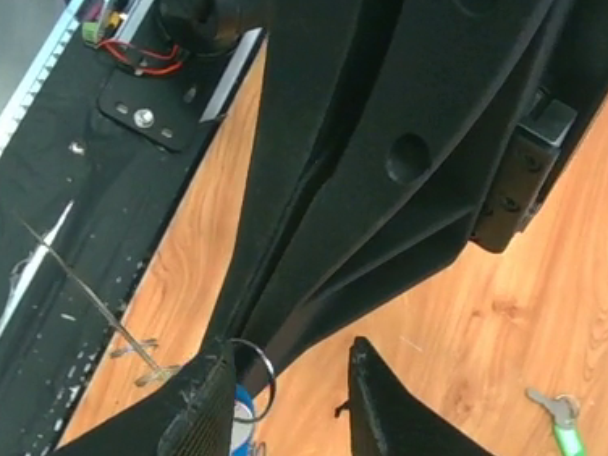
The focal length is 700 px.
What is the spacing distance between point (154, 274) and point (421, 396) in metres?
0.231

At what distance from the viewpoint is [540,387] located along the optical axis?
58.9 centimetres

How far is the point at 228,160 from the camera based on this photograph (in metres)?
0.530

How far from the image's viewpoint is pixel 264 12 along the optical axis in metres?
0.438

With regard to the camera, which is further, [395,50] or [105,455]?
[395,50]

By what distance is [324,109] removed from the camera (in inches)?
5.22

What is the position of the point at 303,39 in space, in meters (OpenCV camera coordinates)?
(0.000, -0.034, 0.129)

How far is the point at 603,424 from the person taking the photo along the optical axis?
1.978 ft

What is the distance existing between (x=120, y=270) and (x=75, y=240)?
0.121ft

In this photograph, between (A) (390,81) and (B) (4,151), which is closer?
(A) (390,81)

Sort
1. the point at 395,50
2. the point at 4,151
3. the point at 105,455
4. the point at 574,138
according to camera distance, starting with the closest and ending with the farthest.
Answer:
the point at 105,455
the point at 395,50
the point at 574,138
the point at 4,151

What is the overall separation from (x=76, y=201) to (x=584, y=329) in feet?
1.446

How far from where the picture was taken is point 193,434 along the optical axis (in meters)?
0.095

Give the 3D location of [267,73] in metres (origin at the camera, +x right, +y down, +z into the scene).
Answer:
(-0.007, -0.030, 0.137)

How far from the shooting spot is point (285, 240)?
146 millimetres

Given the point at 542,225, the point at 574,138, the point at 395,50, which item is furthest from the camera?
the point at 542,225

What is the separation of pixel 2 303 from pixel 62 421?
0.088 meters

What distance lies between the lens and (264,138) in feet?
0.465

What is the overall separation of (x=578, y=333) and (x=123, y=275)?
0.394m

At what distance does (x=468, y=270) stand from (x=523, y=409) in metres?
0.127

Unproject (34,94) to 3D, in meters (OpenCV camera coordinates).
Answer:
(-0.186, -0.092, 0.489)

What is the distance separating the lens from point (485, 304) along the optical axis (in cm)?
58.4

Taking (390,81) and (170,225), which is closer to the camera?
(390,81)
